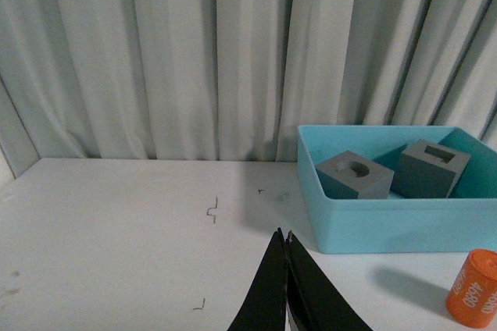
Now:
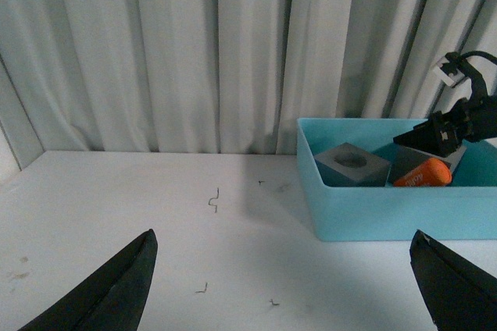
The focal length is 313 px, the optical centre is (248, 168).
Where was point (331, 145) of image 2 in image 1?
[333, 153]
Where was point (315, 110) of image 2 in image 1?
[316, 117]
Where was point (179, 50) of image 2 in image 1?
[176, 55]
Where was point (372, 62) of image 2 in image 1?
[374, 68]
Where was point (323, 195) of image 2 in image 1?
[324, 207]
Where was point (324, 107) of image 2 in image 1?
[325, 113]
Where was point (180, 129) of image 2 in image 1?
[177, 135]
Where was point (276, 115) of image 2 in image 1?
[276, 122]
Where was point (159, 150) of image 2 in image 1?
[157, 157]
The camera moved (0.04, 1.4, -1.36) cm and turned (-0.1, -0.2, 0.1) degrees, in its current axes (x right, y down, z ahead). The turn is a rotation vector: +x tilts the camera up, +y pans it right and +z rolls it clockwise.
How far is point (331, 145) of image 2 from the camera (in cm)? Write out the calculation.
Same point in image 1: (333, 153)
Lens distortion: small
Corrected for the turn = (333, 153) rotated by (0.1, 0.2, -0.1) degrees = (334, 152)
Disparity in y = 152 - 145 = 7 px, too small to triangulate
Depth ≈ 62.6 cm
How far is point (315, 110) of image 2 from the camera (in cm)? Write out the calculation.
Same point in image 1: (316, 117)
Lens distortion: small
Corrected for the turn = (316, 117) rotated by (0.1, 0.2, -0.1) degrees = (317, 116)
Disparity in y = 116 - 110 = 6 px, too small to triangulate
Depth ≈ 61.2 cm
